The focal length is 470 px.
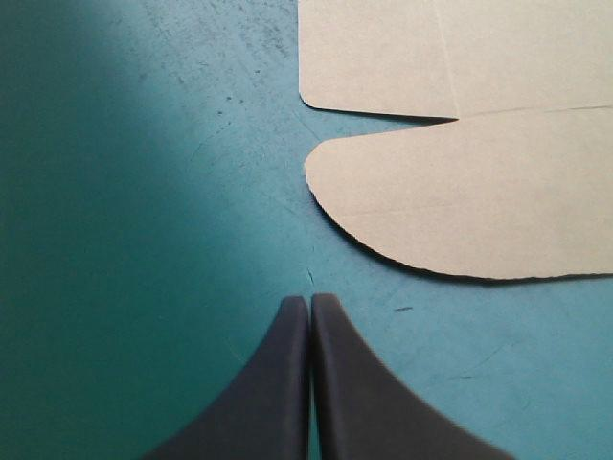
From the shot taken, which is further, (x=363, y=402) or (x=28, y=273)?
(x=28, y=273)

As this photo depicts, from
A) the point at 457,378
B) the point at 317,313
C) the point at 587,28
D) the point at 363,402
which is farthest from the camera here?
the point at 587,28

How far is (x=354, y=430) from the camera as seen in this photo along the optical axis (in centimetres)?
6.3

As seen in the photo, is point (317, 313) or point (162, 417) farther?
point (162, 417)

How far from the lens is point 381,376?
3.13 inches

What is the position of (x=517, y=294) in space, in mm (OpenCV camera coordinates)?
(105, 43, 233)

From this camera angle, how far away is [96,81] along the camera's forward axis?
375 mm

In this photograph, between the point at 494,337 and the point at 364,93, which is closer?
the point at 494,337

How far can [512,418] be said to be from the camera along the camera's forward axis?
20.8cm

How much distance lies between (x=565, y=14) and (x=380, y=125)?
146 millimetres

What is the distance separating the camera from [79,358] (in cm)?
26.0

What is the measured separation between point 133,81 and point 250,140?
12.0cm

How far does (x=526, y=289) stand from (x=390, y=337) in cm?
7.0

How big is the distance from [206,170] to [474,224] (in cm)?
16.8

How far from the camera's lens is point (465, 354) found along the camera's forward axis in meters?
0.22

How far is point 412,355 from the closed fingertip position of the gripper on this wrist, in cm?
12.6

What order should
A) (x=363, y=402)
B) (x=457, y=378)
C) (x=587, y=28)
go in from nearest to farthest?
(x=363, y=402), (x=457, y=378), (x=587, y=28)

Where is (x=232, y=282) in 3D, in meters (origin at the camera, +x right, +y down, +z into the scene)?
(-0.039, 0.043, 0.266)

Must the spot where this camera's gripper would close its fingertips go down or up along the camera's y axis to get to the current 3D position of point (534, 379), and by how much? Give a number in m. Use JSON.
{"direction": "down", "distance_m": 0.046}

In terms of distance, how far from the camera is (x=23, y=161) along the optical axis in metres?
0.35

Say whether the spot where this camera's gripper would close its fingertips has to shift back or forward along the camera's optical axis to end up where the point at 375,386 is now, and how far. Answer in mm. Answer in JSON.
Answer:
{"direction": "back", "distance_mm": 44}

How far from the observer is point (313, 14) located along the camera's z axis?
14.42 inches

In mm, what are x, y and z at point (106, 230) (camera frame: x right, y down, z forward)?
(-124, 15, 301)

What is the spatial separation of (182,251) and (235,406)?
219mm

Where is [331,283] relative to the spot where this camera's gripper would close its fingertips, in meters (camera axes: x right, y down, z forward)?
(0.014, 0.010, 0.134)

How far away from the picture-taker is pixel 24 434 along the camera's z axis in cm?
24.5

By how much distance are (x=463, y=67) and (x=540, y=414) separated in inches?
8.22
